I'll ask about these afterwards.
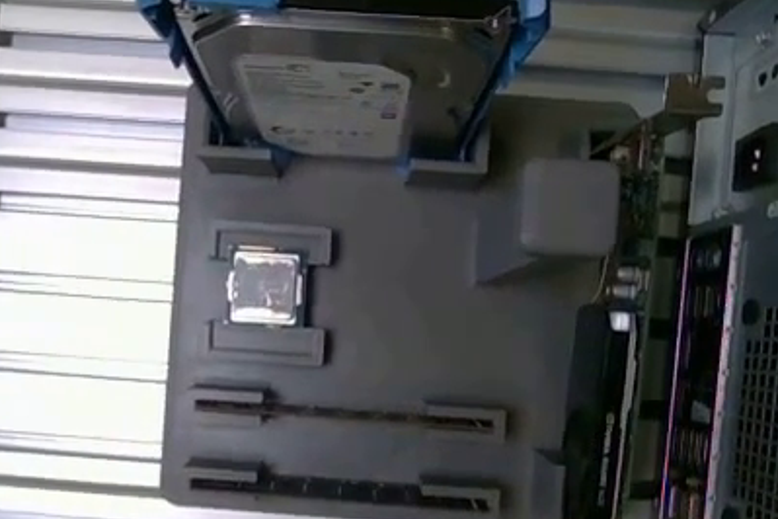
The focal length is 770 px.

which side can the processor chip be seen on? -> Left
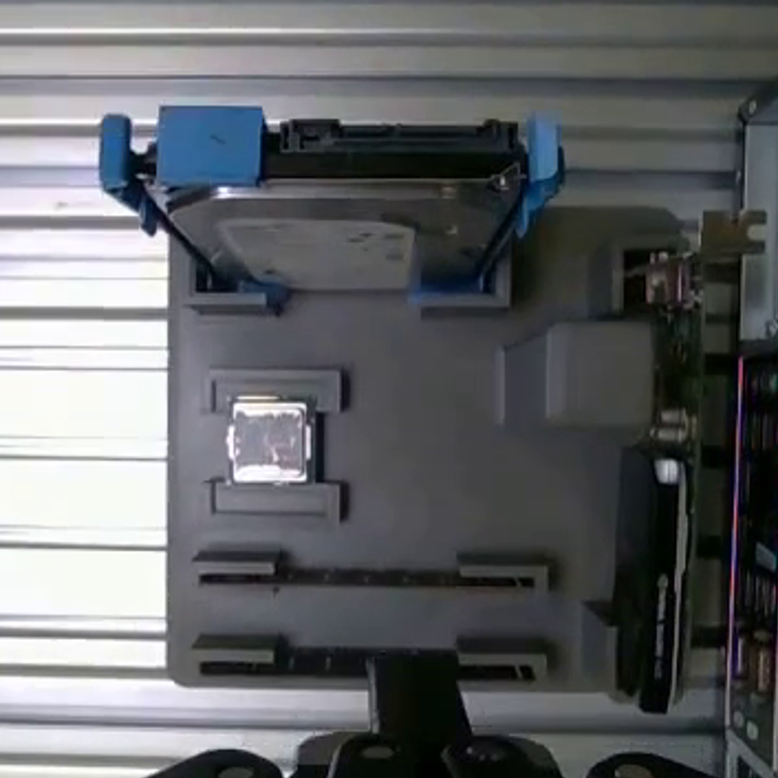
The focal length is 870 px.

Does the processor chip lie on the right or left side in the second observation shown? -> Left
